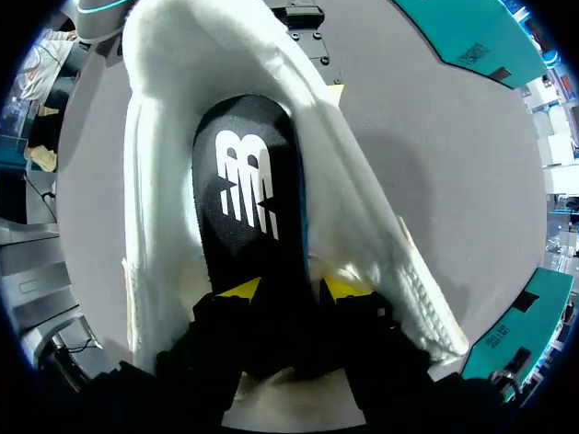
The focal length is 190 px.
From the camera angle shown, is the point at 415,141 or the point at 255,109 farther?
the point at 415,141

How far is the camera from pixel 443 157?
12.9cm

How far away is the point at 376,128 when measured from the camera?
13.0 centimetres

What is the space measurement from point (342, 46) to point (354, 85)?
5.1 cm

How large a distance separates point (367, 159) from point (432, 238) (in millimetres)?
89

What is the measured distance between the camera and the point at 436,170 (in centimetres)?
13.0

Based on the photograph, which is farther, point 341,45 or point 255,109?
point 341,45

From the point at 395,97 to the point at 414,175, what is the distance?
0.234 ft

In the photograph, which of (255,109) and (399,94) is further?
(399,94)

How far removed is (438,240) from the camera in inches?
5.26

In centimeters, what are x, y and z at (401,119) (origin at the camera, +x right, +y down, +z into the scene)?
(9.4, -8.0, 12.9)

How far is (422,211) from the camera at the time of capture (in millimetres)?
133

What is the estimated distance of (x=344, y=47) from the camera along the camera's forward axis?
0.125 meters

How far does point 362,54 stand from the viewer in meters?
0.125

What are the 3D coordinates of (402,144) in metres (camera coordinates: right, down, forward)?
(0.091, -0.057, 0.130)

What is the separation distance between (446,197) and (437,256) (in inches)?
2.12

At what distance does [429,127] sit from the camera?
0.128m

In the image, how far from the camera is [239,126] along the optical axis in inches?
3.89

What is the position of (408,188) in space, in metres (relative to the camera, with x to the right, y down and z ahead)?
(0.093, -0.021, 0.132)

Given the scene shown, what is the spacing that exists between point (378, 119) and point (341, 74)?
5.1cm
